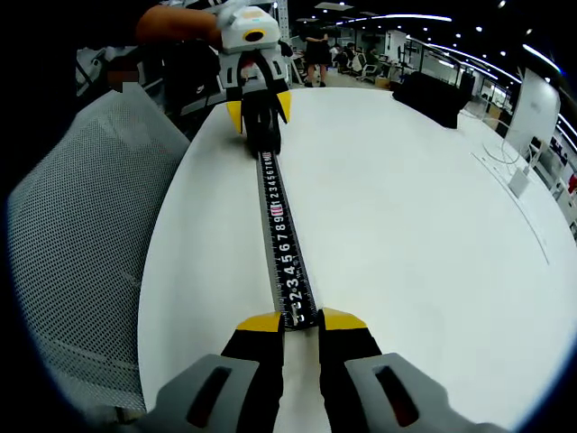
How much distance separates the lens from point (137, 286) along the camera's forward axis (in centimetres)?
15.2

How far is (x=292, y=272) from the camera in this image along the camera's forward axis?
132 millimetres

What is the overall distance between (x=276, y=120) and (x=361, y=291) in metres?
0.218

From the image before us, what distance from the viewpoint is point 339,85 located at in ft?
10.789

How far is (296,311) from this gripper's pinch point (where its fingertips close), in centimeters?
1.3

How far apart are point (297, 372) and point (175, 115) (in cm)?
123.7

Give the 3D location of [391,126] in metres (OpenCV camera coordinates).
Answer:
(0.191, -0.190, 0.316)

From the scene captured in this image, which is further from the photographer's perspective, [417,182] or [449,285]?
[417,182]

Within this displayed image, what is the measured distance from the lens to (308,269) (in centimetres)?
14.9

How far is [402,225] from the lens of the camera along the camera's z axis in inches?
6.64

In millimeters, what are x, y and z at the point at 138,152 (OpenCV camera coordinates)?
(-248, -108, 210)

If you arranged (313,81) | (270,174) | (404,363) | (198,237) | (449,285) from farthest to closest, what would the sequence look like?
(313,81)
(270,174)
(198,237)
(449,285)
(404,363)

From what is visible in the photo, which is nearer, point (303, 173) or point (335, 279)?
point (335, 279)

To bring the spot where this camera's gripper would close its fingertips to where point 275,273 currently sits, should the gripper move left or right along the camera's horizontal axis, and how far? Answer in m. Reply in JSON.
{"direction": "left", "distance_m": 0.019}

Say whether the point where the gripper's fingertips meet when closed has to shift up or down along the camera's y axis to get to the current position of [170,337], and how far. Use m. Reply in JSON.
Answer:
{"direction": "down", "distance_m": 0.034}

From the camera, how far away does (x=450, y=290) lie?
122 millimetres

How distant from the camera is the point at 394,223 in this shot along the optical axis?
6.75 inches

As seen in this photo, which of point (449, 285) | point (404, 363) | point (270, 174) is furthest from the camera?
point (270, 174)

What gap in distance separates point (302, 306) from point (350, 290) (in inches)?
1.64

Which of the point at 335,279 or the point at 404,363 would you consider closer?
the point at 404,363

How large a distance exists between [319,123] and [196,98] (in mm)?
961

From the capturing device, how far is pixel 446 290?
0.123 meters

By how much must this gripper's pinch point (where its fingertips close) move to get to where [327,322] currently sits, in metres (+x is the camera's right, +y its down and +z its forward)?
(0.012, -0.009, -0.036)

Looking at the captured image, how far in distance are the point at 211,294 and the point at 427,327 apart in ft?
0.580

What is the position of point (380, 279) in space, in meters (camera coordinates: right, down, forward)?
(0.067, 0.046, 0.139)

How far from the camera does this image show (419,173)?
22.0cm

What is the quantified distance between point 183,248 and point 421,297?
0.222 meters
